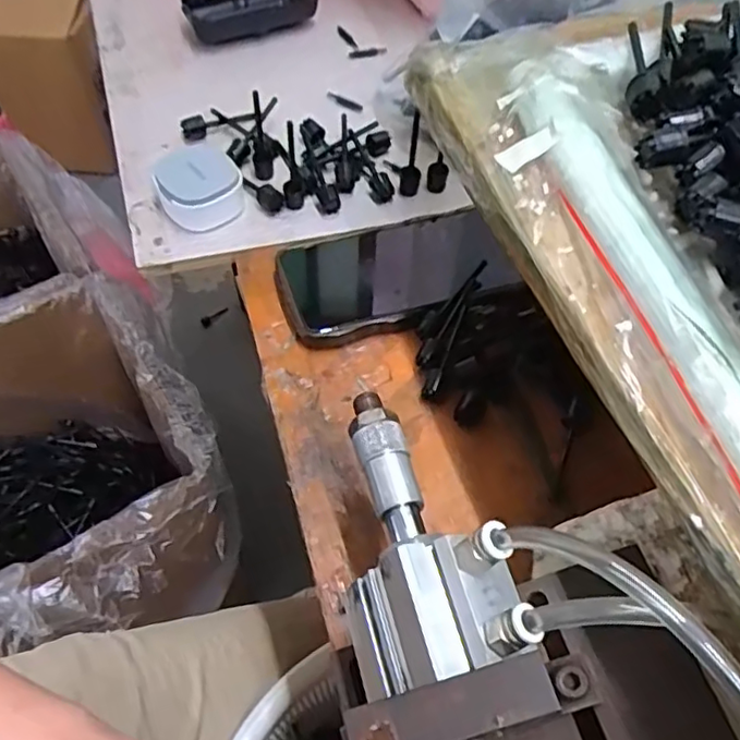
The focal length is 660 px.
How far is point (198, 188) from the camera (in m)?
0.45
